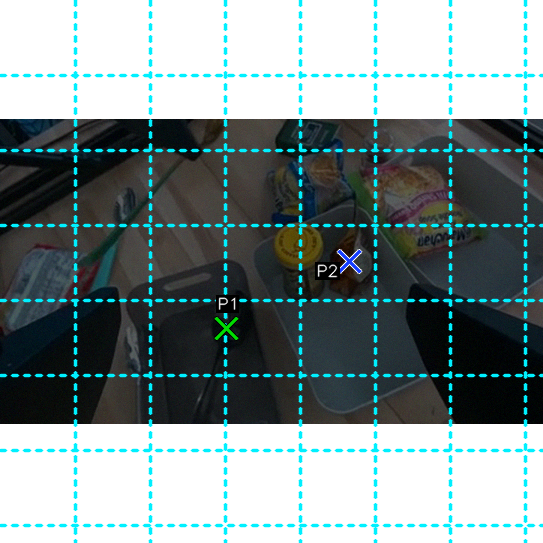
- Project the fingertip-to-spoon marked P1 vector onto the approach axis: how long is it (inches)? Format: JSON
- {"estimate_in": 12}
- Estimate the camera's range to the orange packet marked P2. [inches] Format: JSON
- {"estimate_in": 17}
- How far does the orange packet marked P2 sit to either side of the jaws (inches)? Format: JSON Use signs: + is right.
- {"right_in": 4}
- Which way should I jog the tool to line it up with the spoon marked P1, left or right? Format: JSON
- {"estimate": "left"}
